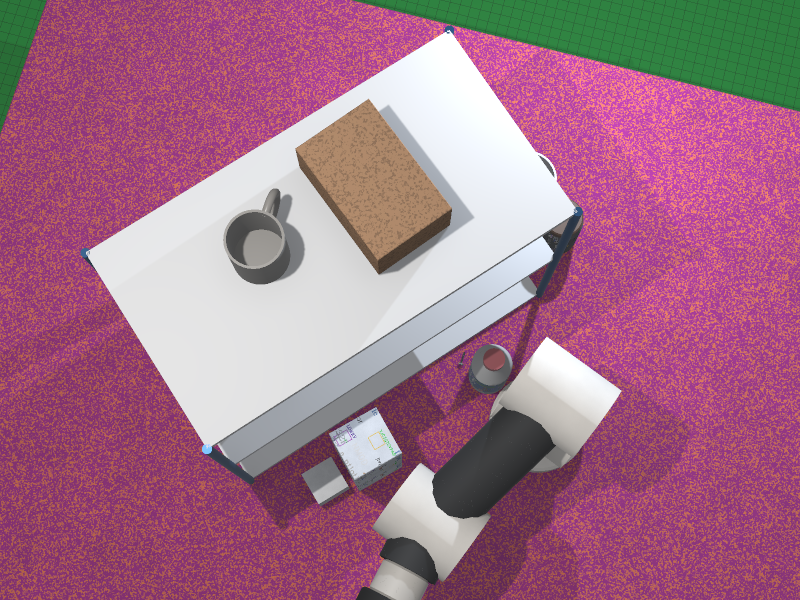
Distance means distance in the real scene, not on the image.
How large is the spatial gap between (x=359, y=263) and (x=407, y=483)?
333 millimetres

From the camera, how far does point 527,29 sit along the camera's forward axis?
8.869 ft

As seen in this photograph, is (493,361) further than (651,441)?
No

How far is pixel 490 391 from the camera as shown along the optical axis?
1.91m

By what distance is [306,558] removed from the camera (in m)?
1.89

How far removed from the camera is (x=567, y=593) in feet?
6.16

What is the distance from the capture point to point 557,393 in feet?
5.36

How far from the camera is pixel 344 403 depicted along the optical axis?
192.4cm

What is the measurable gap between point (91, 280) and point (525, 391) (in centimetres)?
71.5

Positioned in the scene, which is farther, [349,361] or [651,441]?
[651,441]

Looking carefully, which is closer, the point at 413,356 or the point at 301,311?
the point at 301,311

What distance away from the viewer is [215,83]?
2041 mm

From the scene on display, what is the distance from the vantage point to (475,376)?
1854mm

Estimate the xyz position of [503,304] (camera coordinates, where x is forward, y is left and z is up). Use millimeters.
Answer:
(1955, -153, -7)

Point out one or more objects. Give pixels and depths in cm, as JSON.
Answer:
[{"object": "box", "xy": [367, 449], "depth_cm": 171.8}, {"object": "mug", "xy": [258, 243], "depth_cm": 152.5}]

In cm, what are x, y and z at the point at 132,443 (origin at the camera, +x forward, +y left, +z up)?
(192.3, 38.9, -20.9)

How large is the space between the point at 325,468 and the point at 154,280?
46.8cm

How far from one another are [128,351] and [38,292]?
0.16 metres
